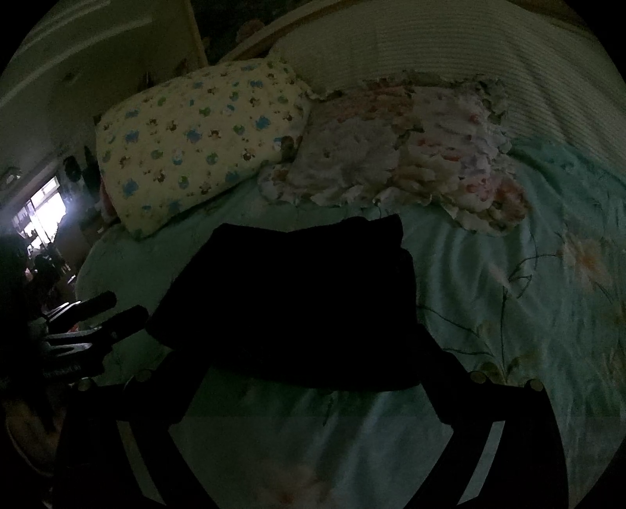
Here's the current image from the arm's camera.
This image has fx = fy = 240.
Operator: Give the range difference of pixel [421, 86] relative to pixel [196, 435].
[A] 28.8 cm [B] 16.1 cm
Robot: B
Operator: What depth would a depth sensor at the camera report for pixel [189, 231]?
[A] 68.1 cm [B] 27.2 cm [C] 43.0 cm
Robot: C
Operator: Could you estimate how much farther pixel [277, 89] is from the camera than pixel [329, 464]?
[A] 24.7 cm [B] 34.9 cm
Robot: B
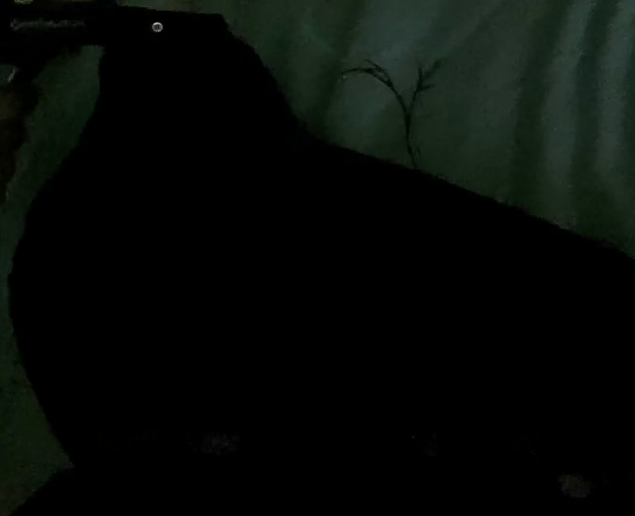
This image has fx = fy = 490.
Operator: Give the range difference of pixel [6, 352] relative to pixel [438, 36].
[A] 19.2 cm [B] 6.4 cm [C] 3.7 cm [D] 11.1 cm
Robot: B
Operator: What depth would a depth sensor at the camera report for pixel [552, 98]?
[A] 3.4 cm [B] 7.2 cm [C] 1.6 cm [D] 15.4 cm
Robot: D
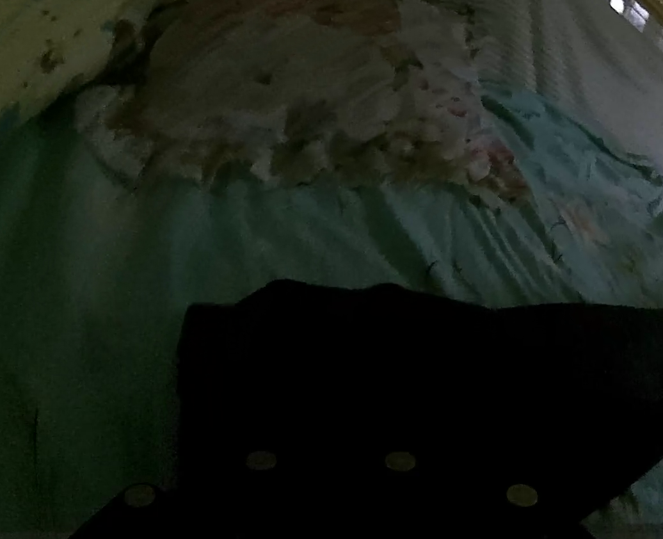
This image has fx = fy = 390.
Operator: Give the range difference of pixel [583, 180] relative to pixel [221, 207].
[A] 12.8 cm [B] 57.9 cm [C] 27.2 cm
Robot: C
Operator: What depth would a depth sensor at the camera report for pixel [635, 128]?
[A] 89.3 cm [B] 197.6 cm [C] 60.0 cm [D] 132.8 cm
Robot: C
